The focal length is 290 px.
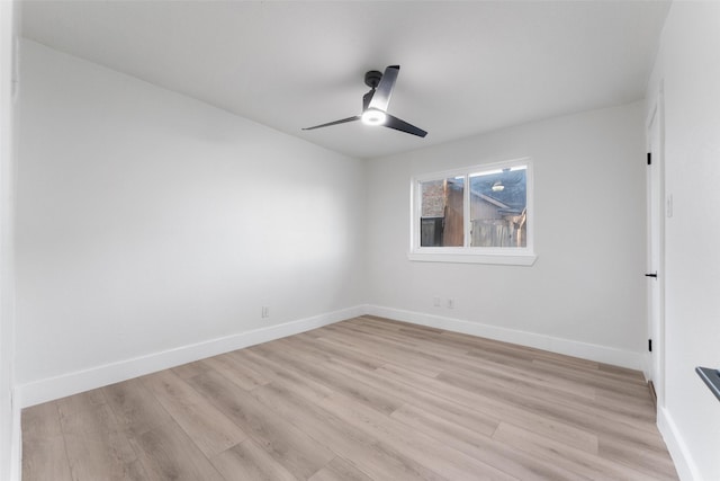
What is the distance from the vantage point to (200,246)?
298cm

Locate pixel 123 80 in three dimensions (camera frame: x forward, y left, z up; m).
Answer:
(2.49, 2.00, 1.35)

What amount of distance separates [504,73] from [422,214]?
2.33 metres

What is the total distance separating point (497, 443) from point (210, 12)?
10.3 ft

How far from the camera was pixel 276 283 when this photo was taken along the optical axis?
3643 millimetres

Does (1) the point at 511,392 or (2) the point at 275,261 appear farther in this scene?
(2) the point at 275,261

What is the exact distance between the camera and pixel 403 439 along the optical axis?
5.80 feet

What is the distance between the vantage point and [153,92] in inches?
105

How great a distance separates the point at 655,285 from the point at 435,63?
97.8 inches

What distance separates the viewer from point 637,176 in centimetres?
280

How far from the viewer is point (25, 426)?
184 cm

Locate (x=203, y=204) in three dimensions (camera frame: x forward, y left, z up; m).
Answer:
(2.99, 1.59, 0.37)

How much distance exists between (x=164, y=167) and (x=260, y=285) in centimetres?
155

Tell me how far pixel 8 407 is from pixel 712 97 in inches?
123

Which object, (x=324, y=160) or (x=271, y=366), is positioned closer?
(x=271, y=366)

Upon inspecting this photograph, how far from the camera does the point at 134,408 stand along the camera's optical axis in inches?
81.5

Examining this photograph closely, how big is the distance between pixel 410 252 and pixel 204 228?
2.77 m

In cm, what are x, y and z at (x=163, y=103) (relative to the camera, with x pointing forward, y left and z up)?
(272, 181, 127)

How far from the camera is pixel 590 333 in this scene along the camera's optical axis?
9.84 ft

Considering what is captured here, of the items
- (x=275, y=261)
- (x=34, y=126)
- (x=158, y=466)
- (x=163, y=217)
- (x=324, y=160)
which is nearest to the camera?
(x=158, y=466)

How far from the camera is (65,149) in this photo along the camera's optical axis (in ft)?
7.32

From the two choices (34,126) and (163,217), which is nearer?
(34,126)

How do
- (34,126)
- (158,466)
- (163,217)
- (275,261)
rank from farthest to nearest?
(275,261), (163,217), (34,126), (158,466)
